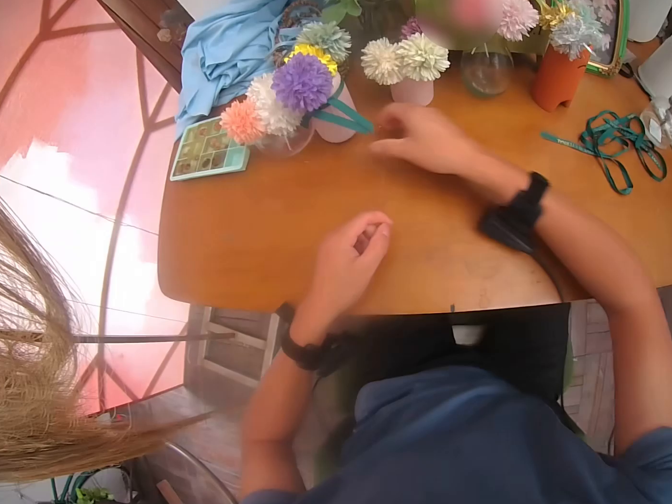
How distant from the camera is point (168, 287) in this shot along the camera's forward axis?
0.480 meters

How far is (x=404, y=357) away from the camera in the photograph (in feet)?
1.954

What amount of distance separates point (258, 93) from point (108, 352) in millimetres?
1063

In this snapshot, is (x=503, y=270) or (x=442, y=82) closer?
(x=503, y=270)

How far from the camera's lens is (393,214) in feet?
1.267

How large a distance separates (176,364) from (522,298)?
157.1cm

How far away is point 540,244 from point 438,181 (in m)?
0.157

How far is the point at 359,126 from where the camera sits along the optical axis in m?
0.314

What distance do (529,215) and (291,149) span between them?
1.107 ft

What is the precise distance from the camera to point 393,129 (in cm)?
37.0

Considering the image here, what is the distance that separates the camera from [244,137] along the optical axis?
0.351 meters

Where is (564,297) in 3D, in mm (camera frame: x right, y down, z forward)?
(281, 55, 282)

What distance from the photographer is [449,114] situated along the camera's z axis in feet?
1.238

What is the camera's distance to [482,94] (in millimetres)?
369

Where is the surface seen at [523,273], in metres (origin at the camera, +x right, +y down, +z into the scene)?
(0.230, 0.025, 0.310)

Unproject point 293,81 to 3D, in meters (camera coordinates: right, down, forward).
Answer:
(-0.046, -0.175, 0.266)

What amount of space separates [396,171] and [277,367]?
301 millimetres

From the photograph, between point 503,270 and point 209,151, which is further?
point 209,151

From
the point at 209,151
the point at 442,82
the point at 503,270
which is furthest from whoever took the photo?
the point at 209,151

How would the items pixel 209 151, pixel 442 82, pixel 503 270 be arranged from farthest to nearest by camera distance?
pixel 209 151 → pixel 442 82 → pixel 503 270

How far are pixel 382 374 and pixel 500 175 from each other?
0.496 meters

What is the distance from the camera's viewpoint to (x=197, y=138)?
49.0 cm
